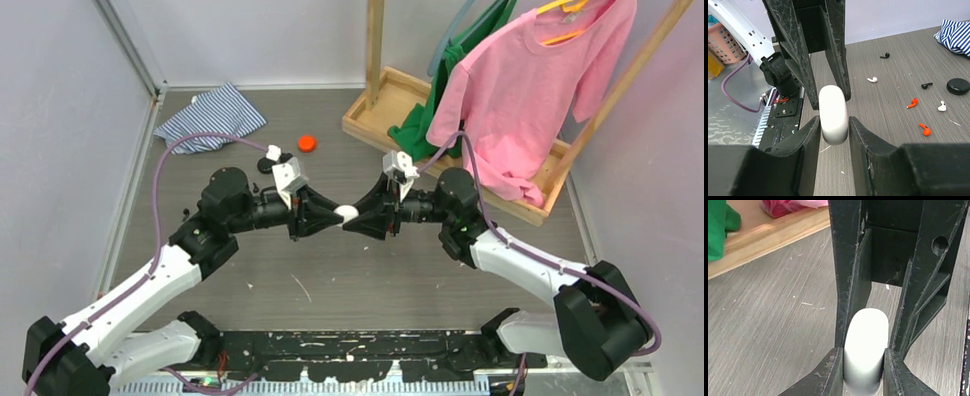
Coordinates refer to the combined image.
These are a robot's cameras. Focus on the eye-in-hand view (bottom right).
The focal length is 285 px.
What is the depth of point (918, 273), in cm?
15.3
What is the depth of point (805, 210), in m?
0.505
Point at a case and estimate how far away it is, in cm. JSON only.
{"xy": [866, 346], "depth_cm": 13.5}
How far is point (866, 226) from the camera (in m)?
0.167
